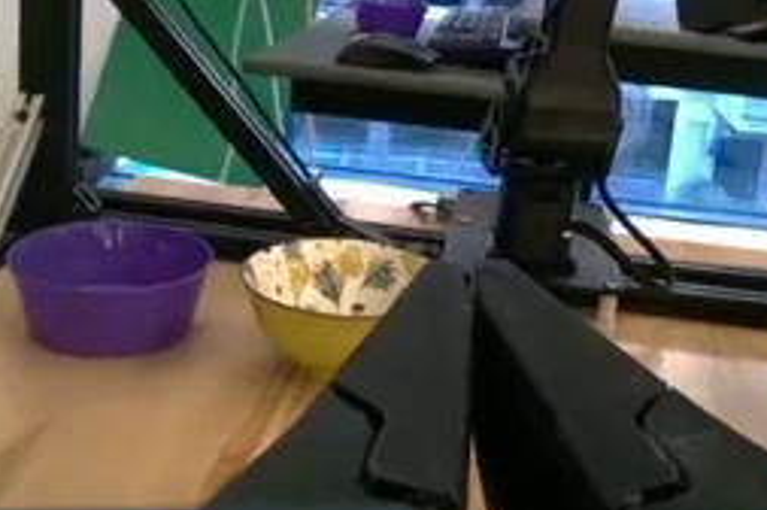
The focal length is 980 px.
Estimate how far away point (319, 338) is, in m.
0.535
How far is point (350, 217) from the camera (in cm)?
80.4
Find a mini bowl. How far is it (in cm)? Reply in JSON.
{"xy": [325, 283], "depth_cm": 62.1}
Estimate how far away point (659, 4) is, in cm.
140.7
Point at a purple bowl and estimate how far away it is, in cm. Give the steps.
Location: (104, 326)
Endpoints: (19, 289), (201, 289)
Apparent span = 201 - 19 = 182 px
True span ~ 10.3 cm
Distance from the camera = focal length * true span / apparent span = 980 * 10.3 / 182 = 55.5 cm
